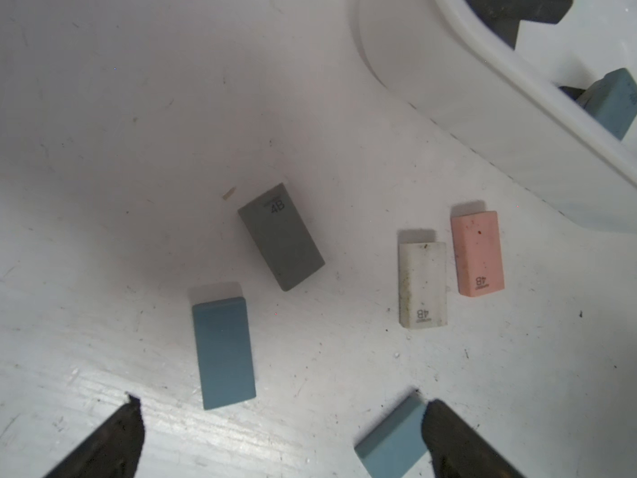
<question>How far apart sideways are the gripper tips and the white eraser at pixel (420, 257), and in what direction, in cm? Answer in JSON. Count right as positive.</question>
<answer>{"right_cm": 7.7}</answer>
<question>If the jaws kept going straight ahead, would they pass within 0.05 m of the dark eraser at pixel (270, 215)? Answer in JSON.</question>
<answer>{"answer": true}</answer>
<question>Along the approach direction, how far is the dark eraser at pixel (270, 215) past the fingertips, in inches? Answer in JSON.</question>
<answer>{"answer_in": 2.8}</answer>
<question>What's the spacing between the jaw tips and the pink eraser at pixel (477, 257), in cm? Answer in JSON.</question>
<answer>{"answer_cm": 14.4}</answer>
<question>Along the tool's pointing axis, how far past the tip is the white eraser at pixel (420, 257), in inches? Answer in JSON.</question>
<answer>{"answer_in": 3.2}</answer>
